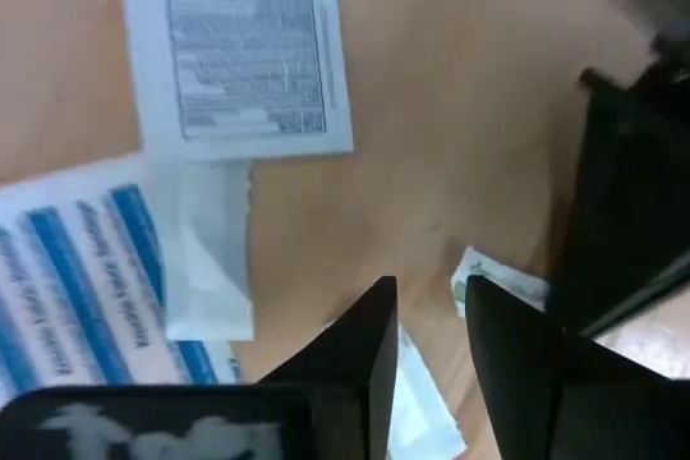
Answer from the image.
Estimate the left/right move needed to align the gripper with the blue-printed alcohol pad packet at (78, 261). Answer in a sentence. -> Lining my fingers up with the blue-printed alcohol pad packet at (78, 261) takes a sideways move of 3.5 in to the left.
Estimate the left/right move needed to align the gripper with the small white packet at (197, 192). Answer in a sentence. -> Lining my fingers up with the small white packet at (197, 192) takes a sideways move of 2.4 in to the left.
